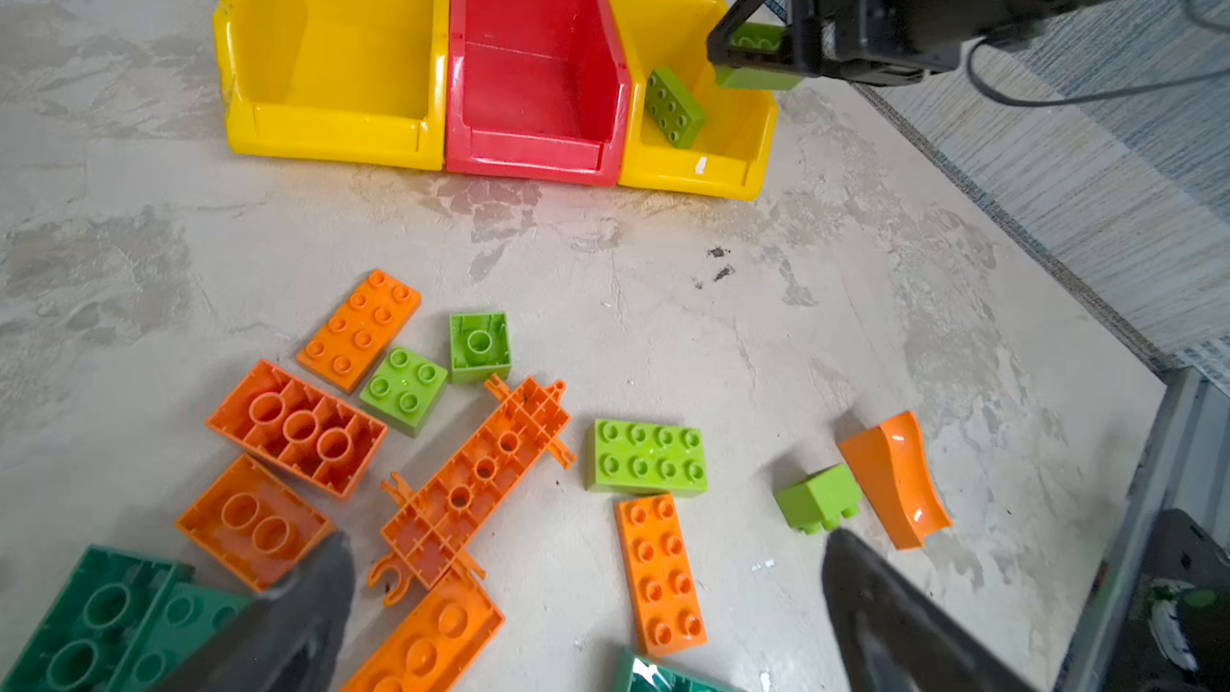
At the same range, which of the orange brick seen at x=672, y=630 or the red bin seen at x=540, y=82 would return fewer points to a depth camera?
Answer:
the orange brick
If you wanted to hide one of these under the other, which would go underneath, the orange brick seen at x=672, y=630 or the red bin seen at x=540, y=82?
Answer:
the orange brick
